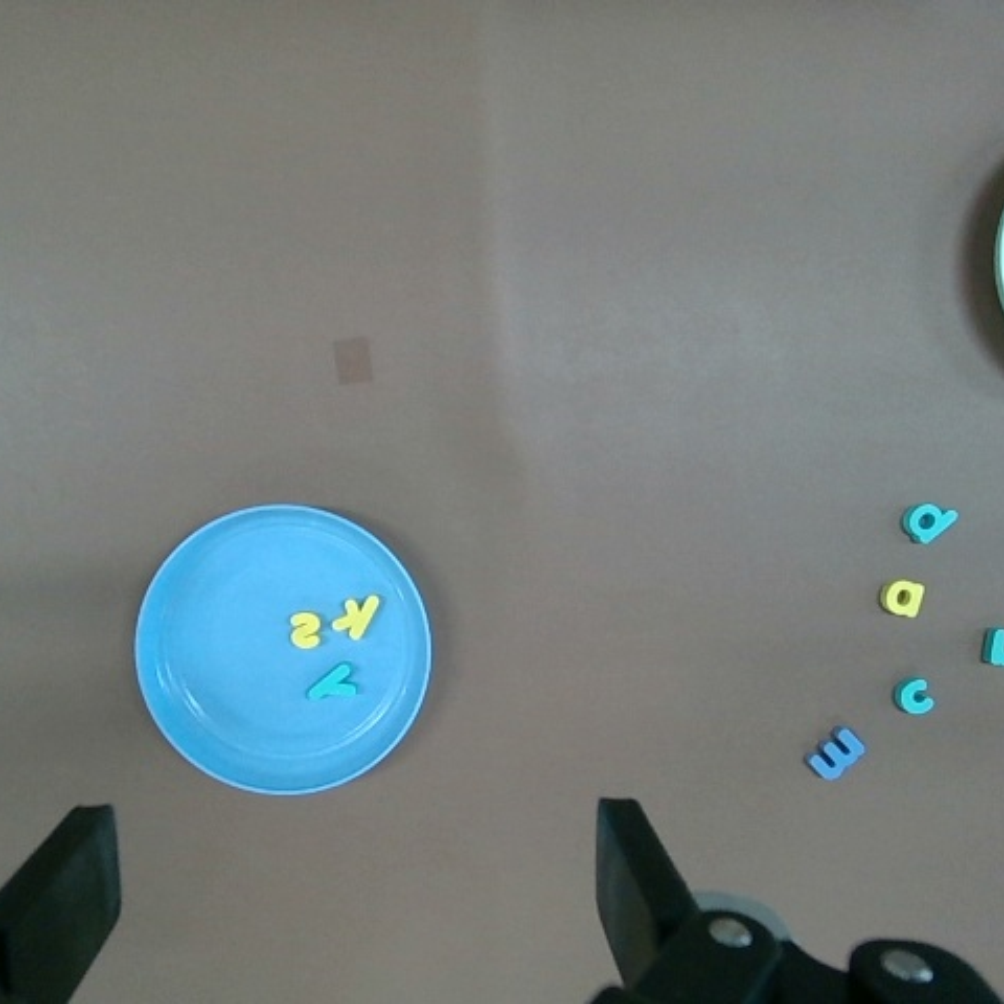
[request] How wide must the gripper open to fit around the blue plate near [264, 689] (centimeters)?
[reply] 19.6
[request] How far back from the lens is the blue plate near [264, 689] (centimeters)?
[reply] 56.3
